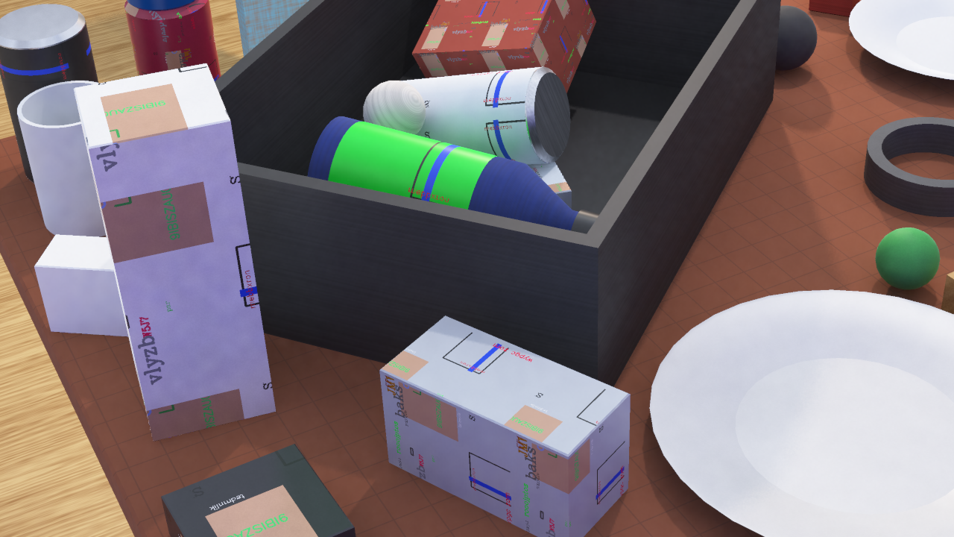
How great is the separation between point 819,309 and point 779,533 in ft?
0.655

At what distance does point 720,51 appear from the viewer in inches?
39.30

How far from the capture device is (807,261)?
1007 mm

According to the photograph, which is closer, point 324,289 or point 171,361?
point 171,361

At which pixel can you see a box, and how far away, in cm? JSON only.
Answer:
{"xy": [504, 36], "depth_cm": 108.7}

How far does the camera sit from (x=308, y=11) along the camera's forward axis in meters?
1.073

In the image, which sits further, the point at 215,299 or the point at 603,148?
the point at 603,148

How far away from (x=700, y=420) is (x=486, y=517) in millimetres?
138

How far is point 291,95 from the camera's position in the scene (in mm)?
1069

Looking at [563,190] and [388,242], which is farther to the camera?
[563,190]

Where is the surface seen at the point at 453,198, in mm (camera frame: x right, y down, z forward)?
(-15, -44, 955)

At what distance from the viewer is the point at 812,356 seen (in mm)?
918

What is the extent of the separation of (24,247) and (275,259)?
0.234 meters

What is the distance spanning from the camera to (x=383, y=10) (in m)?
1.178

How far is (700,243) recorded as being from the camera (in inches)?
40.51

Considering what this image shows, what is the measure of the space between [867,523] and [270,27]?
223.2 cm

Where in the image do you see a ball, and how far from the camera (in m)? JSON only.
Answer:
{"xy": [395, 107], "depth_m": 1.017}

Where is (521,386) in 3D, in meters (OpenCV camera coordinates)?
(0.024, 0.063, 0.806)

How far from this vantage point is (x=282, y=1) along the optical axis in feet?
9.353
